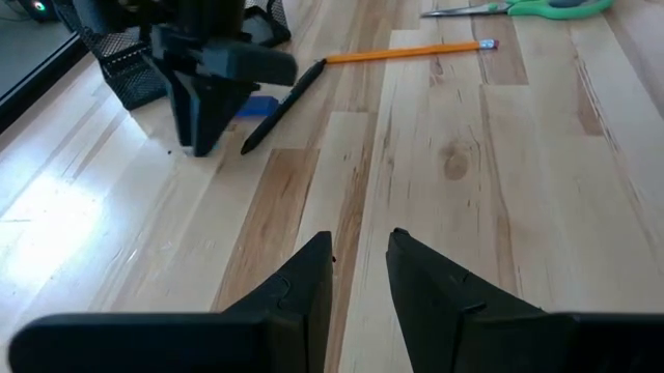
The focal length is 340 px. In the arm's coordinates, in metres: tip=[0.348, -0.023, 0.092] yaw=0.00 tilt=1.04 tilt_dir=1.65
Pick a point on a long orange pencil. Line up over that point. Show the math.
Long orange pencil: at (485, 45)
Spot straight below the gripper: (377, 338)
Gap right in the picture ≈ 0.129 m
Gap up in the picture ≈ 0.271 m
Picture right, in the arm's axes = (cos(yaw), sin(yaw)) = (cos(0.00), sin(0.00)) = (1.000, 0.000)
Picture up, in the arm's axes = (-sin(yaw), cos(yaw)) = (0.000, 1.000)
Move = gap right × picture right + gap up × picture up = 0.129 × (1.000, 0.000) + 0.271 × (0.000, 1.000) = (0.129, 0.271) m
Goal = tip + move = (0.348, -0.023) + (0.129, 0.271) = (0.477, 0.248) m
Length of the move = √(0.129² + 0.271²) = 0.300 m
Lined up before moving (within 0.02 m)? 0.300 ≥ 0.02, so no
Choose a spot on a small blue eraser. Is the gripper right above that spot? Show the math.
Small blue eraser: at (261, 105)
Spot straight below the gripper: (377, 338)
Gap right in the picture ≈ -0.093 m
Gap up in the picture ≈ 0.209 m
Picture right, in the arm's axes = (cos(yaw), sin(yaw)) = (cos(0.00), sin(0.00)) = (1.000, 0.000)
Picture up, in the arm's axes = (-sin(yaw), cos(yaw)) = (0.000, 1.000)
Move = gap right × picture right + gap up × picture up = -0.093 × (1.000, 0.000) + 0.209 × (0.000, 1.000) = (-0.093, 0.209) m
Goal = tip + move = (0.348, -0.023) + (-0.093, 0.209) = (0.255, 0.186) m
Length of the move = √((-0.093)² + 0.209²) = 0.229 m
Lined up (within 0.02 m)? 0.229 ≥ 0.02, so no
